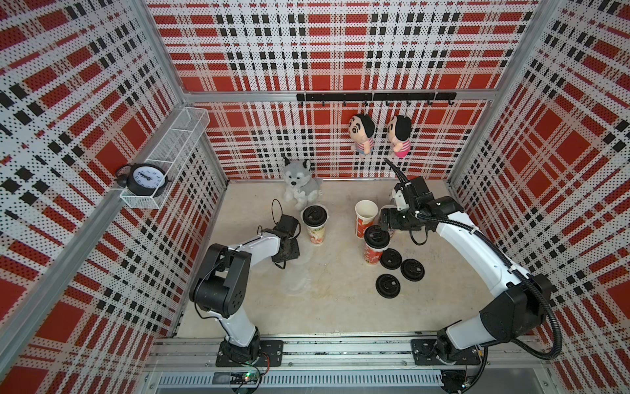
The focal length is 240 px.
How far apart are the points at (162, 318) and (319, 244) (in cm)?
59.6
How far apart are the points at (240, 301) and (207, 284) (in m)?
0.074
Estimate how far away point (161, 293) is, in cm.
80.7
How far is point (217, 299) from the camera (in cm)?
47.0
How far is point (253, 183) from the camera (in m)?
1.266
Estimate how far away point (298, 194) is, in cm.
106.7
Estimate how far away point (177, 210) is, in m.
0.901
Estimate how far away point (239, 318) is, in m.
0.568
